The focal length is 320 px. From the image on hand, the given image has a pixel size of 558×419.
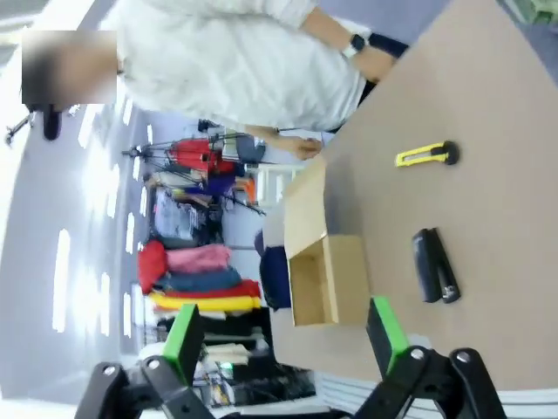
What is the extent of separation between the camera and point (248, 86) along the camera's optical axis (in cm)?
73.7

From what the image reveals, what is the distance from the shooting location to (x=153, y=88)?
0.72m

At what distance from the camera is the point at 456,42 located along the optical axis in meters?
0.40

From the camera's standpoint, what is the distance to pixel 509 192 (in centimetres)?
33.5

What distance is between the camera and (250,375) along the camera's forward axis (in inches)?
110.26

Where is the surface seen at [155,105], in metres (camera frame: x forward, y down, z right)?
(0.782, -0.300, -0.337)

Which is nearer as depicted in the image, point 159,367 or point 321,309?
point 159,367

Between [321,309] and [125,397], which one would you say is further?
[321,309]

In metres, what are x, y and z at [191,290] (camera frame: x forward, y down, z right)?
(2.127, 0.528, -0.619)

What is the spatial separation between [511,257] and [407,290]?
0.22m

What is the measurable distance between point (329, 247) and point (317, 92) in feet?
1.34

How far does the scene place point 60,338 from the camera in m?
2.83

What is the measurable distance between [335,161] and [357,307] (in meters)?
0.38

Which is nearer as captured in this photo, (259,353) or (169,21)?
(169,21)

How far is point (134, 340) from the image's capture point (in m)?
5.73

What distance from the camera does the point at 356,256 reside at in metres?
0.65

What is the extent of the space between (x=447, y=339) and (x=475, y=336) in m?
0.06

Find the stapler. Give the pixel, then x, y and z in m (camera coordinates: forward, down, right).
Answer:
(433, 264), at (0.430, 0.074, 0.231)

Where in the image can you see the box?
(325, 266)
